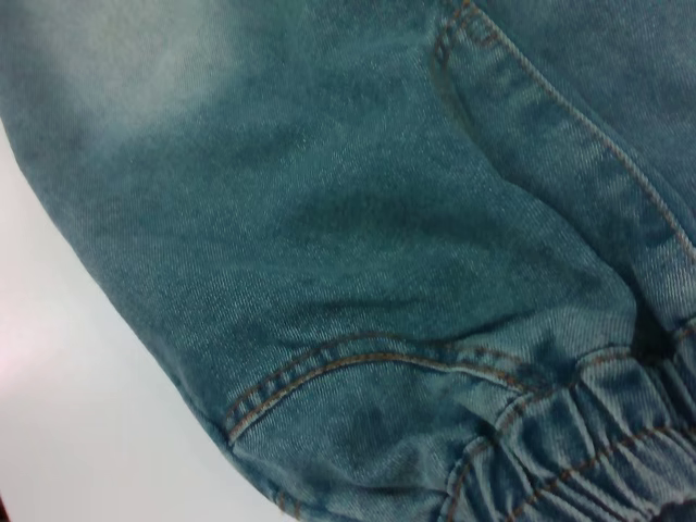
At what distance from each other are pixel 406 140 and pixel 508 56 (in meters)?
0.047

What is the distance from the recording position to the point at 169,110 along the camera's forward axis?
0.889ft

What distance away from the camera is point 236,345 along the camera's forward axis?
0.735ft

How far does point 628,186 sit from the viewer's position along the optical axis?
0.209 meters

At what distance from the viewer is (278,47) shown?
267 mm

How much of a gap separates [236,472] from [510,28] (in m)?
0.193

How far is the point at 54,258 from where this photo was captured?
299mm

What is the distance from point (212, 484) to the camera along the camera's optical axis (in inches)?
9.74

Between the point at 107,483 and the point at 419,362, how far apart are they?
13.8 cm

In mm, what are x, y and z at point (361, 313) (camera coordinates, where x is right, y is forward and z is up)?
(2, 220, -17)

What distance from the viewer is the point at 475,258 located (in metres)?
0.218

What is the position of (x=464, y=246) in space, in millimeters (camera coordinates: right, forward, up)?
(37, 221, 6)

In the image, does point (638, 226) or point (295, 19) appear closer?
point (638, 226)

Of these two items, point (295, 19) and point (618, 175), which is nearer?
point (618, 175)

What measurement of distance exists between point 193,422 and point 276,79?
0.139m

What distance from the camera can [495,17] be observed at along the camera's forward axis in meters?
0.247

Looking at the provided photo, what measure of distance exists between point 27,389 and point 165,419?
0.226 feet

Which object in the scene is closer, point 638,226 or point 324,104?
point 638,226

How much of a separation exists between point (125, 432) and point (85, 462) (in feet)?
0.068

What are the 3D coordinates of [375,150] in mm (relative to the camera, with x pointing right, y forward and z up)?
(7, 236, 40)

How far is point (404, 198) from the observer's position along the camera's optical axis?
23.0cm
